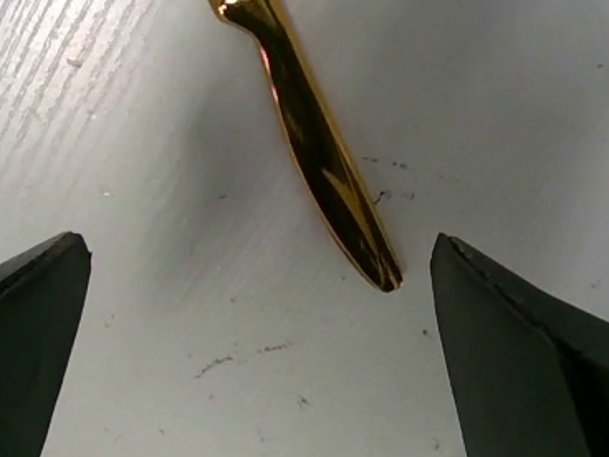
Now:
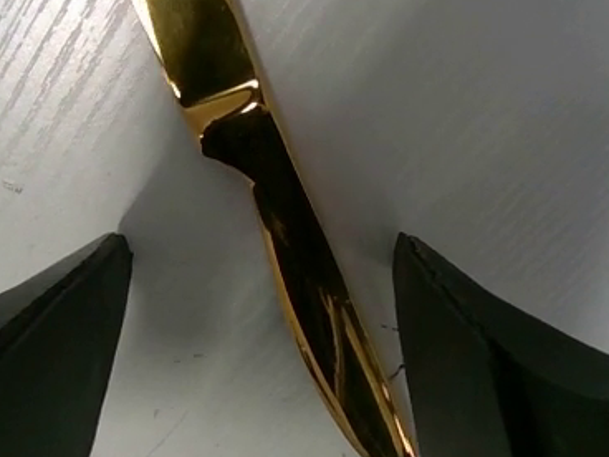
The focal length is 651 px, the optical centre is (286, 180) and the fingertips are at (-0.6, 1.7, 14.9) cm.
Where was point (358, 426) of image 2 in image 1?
[353, 245]
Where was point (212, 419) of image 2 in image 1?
[236, 254]
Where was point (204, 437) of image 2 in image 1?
[231, 272]
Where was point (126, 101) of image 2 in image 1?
out of view
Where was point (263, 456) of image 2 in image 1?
[280, 284]
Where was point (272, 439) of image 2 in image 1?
[286, 267]
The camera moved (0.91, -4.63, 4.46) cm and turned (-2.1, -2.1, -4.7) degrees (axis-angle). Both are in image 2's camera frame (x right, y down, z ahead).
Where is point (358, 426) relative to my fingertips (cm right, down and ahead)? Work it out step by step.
Same point in image 1: (353, 245)
Lens distortion: small
With the camera's turn undone = (353, 245) rotated by (2.1, 2.1, 4.7) degrees = (372, 227)
Shift in y = 227 - 426 = -199 px
Pixels from centre = 227 - 180 = 47 px
Depth = (focal length * move down - pixels from centre * move ahead) / shift = (651 * (-4.63) - 47 * 4.46) / (-199) = (-3014.13 - 209.62) / (-199) = -3223.75 / (-199) = 16.2 cm
Right of the camera = (x - centre x) * depth / focal length = (358 - 286) * 16.2 / 651 = 1.8 cm
Down from the camera = (y - centre y) * depth / focal length = (426 - 180) * 16.2 / 651 = 6.1 cm
From the fingertips = (right, down, depth) - fingertips = (1.8, 6.1, 16.2) - (-0.6, 1.7, 14.9) = (2.4, 4.4, 1.3) cm
Is that point where the fingertips would close? no
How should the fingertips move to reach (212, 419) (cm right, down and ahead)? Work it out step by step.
Same point in image 1: (236, 254)
Lens distortion: small
With the camera's turn undone = (236, 254) rotated by (2.1, 2.1, 4.7) degrees = (255, 226)
Shift in y = 226 - 419 = -193 px
Pixels from centre = 226 - 180 = 46 px
Depth = (focal length * move down - pixels from centre * move ahead) / shift = (651 * (-4.63) - 46 * 4.46) / (-193) = (-3014.13 - 205.16) / (-193) = -3219.29 / (-193) = 16.7 cm
Right of the camera = (x - centre x) * depth / focal length = (212 - 286) * 16.7 / 651 = -1.9 cm
Down from the camera = (y - centre y) * depth / focal length = (419 - 180) * 16.7 / 651 = 6.1 cm
From the fingertips = (right, down, depth) - fingertips = (-1.9, 6.1, 16.7) - (-0.6, 1.7, 14.9) = (-1.3, 4.4, 1.8) cm
Is that point where the fingertips would close? no
